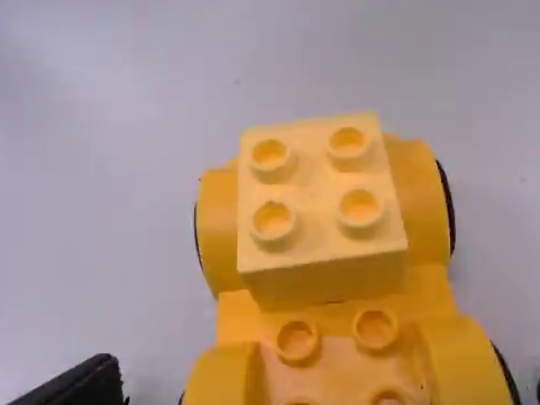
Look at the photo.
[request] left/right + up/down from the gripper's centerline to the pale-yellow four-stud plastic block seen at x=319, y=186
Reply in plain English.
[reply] Move 0.003 metres to the left and 0.038 metres up.
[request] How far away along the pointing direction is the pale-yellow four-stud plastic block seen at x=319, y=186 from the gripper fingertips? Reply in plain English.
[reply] Looks like 0.014 metres.
